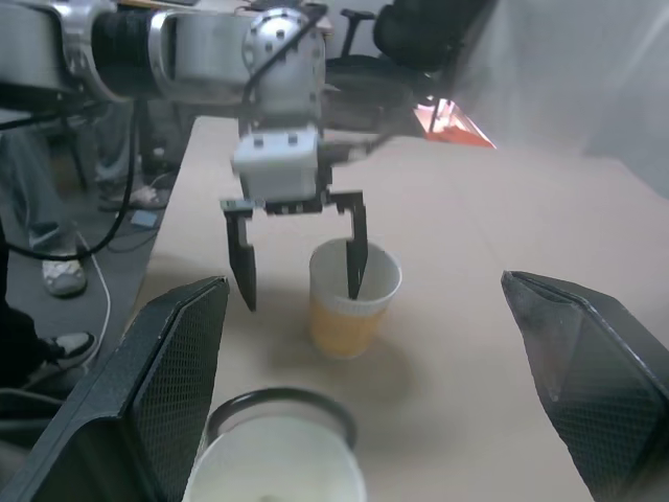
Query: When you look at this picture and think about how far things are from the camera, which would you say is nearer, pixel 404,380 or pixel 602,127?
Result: Pixel 404,380
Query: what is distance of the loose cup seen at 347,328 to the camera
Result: 0.32 m
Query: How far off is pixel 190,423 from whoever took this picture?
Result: 0.08 m
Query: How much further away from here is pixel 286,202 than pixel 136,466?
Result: 0.21 m
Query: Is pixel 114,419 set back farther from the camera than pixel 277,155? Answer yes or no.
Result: No
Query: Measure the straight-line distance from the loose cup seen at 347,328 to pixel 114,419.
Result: 0.27 m
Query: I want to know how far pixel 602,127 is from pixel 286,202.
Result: 0.89 m
